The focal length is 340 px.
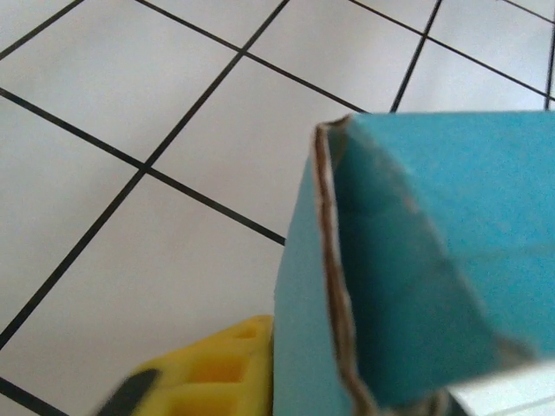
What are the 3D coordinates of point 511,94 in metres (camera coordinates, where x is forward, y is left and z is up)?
(0.242, -0.168, 0.083)

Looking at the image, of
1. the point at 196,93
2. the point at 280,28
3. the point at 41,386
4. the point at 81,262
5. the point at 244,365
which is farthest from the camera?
the point at 280,28

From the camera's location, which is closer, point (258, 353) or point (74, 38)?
point (258, 353)

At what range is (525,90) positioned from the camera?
24.7 centimetres

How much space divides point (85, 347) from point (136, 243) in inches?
1.75

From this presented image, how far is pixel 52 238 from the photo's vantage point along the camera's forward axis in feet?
0.48

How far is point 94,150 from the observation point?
0.17 metres

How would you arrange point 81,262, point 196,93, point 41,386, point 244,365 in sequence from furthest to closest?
1. point 196,93
2. point 81,262
3. point 41,386
4. point 244,365

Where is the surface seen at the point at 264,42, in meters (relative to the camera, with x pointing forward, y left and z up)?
(0.219, 0.008, 0.107)

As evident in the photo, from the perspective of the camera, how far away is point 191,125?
0.597ft

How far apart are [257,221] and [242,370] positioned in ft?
0.33

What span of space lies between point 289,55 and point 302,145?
0.07 metres

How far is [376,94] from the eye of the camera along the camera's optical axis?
0.714 ft

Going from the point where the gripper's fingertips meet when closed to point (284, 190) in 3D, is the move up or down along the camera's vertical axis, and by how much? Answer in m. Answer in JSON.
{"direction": "up", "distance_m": 0.044}

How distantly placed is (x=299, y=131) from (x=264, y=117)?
0.069ft

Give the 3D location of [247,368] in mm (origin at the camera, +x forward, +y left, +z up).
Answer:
(67, 6, -31)

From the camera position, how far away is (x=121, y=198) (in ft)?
0.52

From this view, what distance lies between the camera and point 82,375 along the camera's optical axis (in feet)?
0.41

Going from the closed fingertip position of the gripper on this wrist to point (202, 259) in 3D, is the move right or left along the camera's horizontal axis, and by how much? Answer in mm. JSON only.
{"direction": "left", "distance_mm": 34}

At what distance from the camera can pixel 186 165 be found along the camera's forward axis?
17.1cm

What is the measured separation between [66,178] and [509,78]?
0.30 m

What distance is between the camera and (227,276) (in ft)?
0.50

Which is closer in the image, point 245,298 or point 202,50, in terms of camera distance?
point 245,298

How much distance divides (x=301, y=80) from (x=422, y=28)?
12.0 cm

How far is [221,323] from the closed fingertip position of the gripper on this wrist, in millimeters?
56

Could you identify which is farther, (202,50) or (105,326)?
(202,50)

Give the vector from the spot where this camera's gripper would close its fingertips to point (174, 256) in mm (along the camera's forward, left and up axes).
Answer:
(58, 46, 14)
